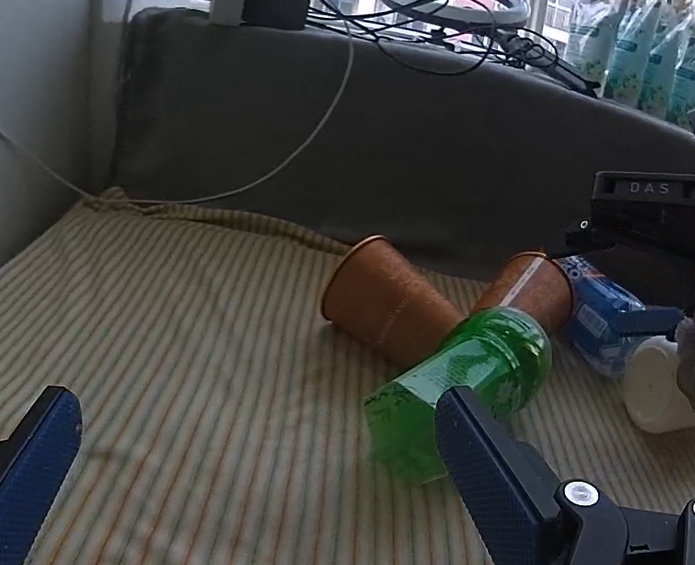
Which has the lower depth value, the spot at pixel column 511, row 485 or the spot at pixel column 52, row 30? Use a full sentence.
Of the spot at pixel column 511, row 485 and the spot at pixel column 52, row 30, the lower depth value goes to the spot at pixel column 511, row 485.
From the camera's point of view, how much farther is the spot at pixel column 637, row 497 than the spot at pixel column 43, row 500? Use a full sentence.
The spot at pixel column 637, row 497 is farther from the camera than the spot at pixel column 43, row 500 by 7.2 inches.
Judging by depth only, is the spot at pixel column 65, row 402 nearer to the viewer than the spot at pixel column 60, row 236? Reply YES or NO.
YES
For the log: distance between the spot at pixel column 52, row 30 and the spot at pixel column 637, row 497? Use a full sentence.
The spot at pixel column 637, row 497 lies at a distance from the spot at pixel column 52, row 30 of about 24.1 inches.
